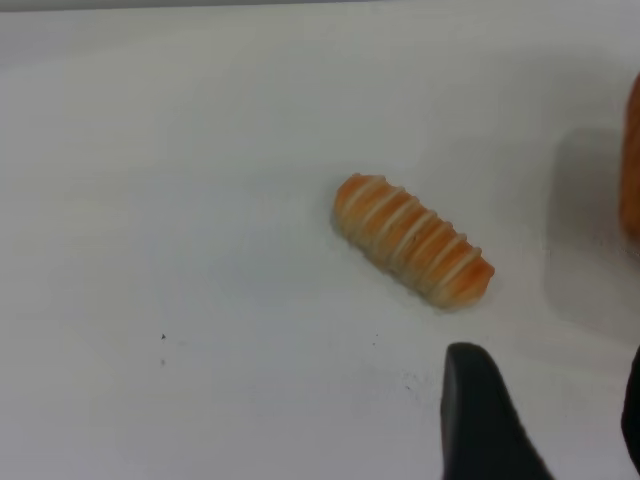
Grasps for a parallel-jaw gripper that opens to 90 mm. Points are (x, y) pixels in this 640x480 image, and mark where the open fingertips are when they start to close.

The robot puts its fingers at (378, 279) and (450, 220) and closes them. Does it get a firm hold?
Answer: Yes

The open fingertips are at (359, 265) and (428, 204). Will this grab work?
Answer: Yes

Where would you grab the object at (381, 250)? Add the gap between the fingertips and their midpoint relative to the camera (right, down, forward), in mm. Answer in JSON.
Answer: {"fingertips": [[385, 285], [445, 215]], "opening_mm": 88, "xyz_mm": [76, 2, 517]}

